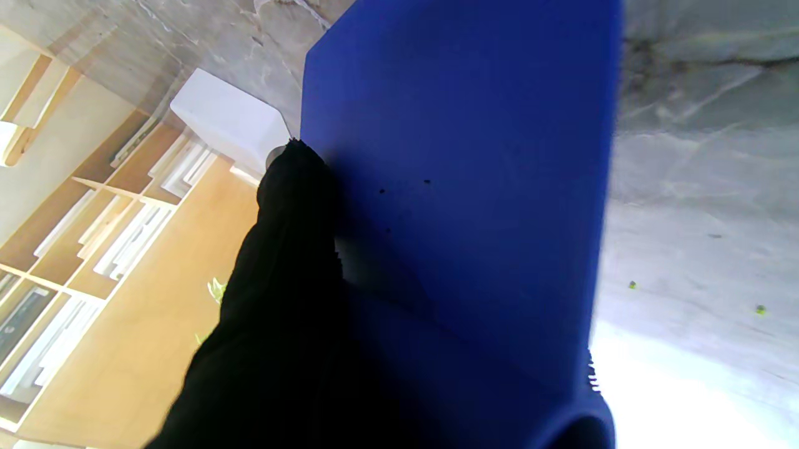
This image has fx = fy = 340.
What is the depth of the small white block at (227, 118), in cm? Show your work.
Physical size ≈ 6.1 cm
Opposite edges: (183, 86), (271, 150)
Size in pixels = √((271 - 183)² + (150 - 86)²) = 109 px
Depth = focal length × physical size / size in pixels = 340 × 6.1 / 109 = 19.0 cm
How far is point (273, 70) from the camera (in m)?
0.158
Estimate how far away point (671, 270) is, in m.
0.145
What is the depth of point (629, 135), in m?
0.091
